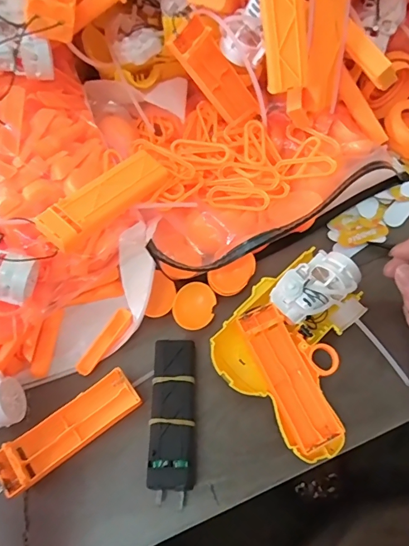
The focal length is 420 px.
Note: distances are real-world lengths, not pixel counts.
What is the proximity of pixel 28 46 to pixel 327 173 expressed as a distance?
0.859 feet

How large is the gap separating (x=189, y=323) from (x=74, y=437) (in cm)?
12.4

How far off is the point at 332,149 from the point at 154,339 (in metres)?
0.24

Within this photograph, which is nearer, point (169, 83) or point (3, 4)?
point (3, 4)

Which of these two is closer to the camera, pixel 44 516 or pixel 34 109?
pixel 44 516

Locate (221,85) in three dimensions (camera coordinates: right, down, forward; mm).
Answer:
(16, -173, 392)

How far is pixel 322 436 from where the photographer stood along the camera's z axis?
299mm

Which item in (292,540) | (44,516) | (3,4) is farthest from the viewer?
(292,540)

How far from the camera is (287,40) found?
328 mm

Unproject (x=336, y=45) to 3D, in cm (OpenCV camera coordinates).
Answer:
(11.3, -19.3, 36.1)

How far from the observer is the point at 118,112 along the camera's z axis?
41.1cm

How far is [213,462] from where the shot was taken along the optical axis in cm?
30.9

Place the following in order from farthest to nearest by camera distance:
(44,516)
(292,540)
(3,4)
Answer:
(292,540) → (3,4) → (44,516)

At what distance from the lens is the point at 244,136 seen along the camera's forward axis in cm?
39.5

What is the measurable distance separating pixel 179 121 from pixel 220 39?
0.08 m

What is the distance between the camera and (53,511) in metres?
0.30

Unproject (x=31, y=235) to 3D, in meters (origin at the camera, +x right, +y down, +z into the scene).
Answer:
(-0.135, -0.029, 0.328)

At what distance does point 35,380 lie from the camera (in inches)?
13.42

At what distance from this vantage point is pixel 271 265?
1.275 feet

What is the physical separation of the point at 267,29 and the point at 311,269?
190 mm

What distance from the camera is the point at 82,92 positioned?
402mm

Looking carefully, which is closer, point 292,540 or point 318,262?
point 318,262

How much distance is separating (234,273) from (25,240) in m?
0.17
